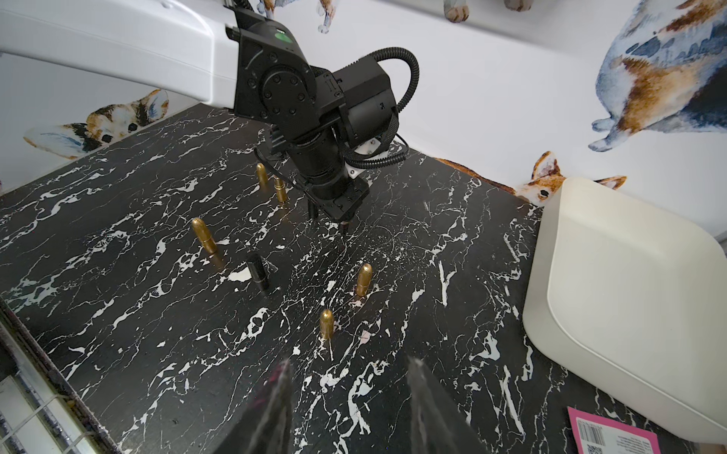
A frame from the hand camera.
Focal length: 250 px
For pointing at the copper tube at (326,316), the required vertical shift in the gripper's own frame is down.
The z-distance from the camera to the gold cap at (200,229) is 387 millimeters.
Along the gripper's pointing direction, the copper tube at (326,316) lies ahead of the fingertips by 172 millimeters.
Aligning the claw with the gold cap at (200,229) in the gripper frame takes 234 millimeters to the left and 84 millimeters down.
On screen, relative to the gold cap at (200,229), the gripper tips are lower.
